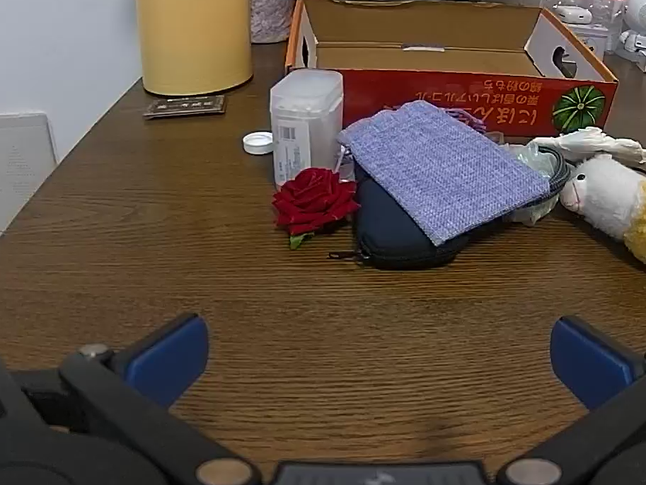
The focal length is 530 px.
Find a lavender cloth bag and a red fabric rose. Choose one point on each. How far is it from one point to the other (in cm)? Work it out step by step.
Lavender cloth bag: pixel (444, 173), depth ≈ 35.4 cm
Red fabric rose: pixel (315, 199), depth ≈ 34.4 cm
Offset in the image plane ≈ 8.8 cm
Depth offset = 35.4 - 34.4 = 1.0 cm
Total distance = √(offset in the image plane² + depth offset²) = √(8.8² + 1.0²) = 8.9 cm
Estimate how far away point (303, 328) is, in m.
0.285
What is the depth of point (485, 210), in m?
0.326
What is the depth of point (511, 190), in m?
0.339
